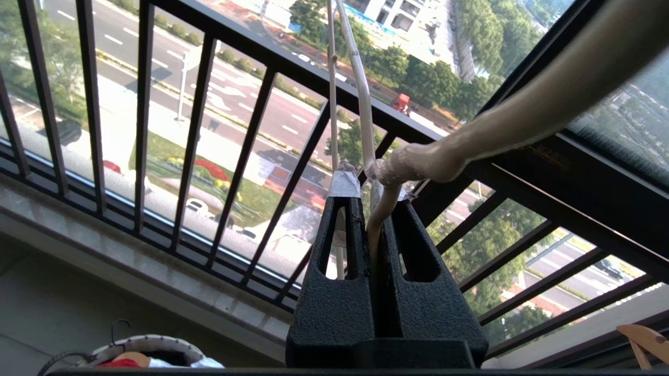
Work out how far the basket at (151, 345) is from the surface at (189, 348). 97 millimetres
